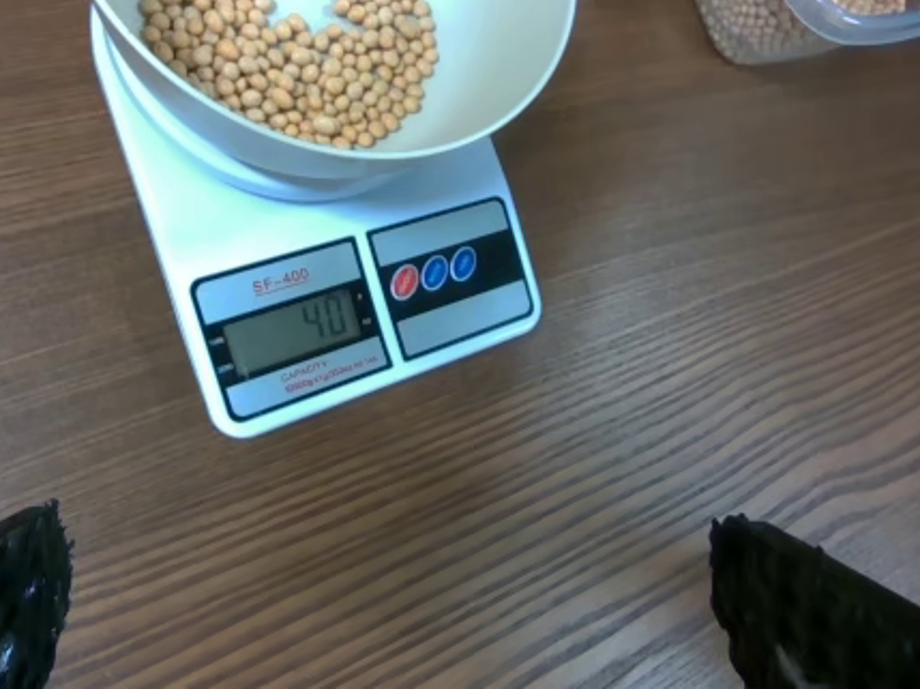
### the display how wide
2.1 centimeters.

